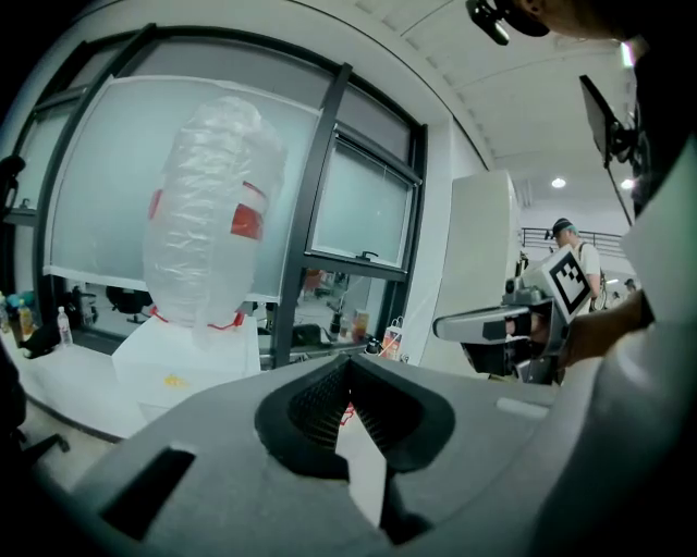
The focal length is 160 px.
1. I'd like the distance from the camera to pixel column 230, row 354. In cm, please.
approx. 26.5 centimeters
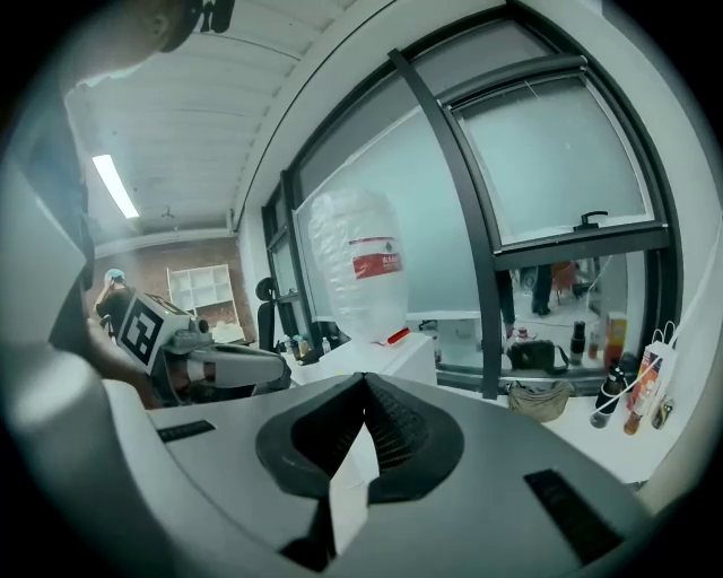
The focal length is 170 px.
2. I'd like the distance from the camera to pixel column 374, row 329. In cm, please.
approx. 47.3 centimeters
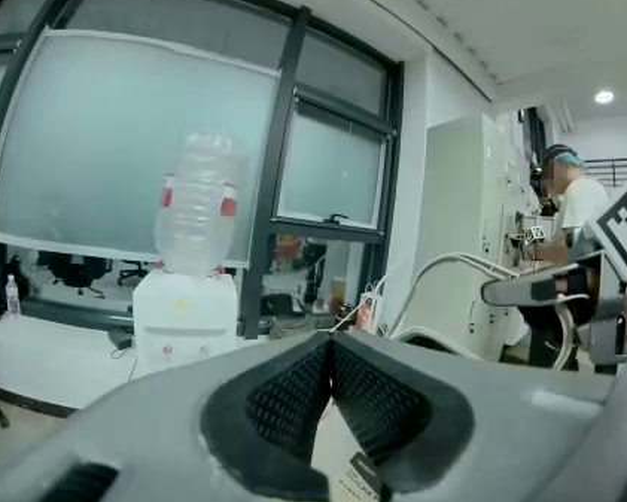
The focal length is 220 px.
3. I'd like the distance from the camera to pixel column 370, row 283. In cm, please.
approx. 176.1 centimeters
